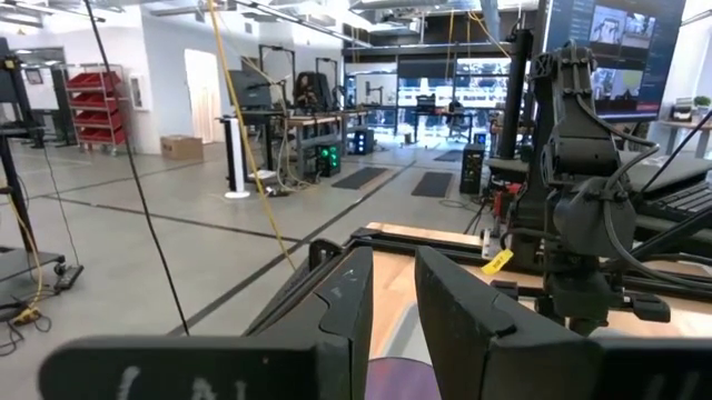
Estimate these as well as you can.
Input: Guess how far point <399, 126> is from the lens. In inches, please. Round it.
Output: Approx. 232 inches.
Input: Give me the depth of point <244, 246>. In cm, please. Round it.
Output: Approx. 283 centimetres.
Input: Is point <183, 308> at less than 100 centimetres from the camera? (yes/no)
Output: No.
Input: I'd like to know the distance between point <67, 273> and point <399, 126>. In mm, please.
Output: Approx. 4732 millimetres.
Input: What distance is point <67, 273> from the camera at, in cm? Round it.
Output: Approx. 232 centimetres.
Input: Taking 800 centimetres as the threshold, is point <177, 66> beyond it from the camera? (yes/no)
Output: No.
